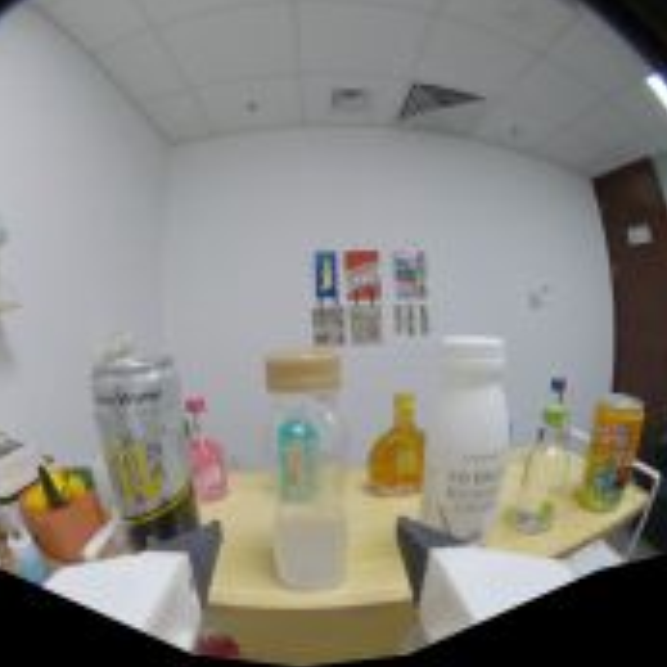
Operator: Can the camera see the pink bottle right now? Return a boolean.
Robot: True
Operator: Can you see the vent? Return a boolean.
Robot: True
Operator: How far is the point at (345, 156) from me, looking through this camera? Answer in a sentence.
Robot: The scene depth at the point at (345, 156) is 1988 millimeters.
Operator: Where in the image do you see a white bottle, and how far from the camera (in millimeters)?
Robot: (468, 437), 163 millimeters
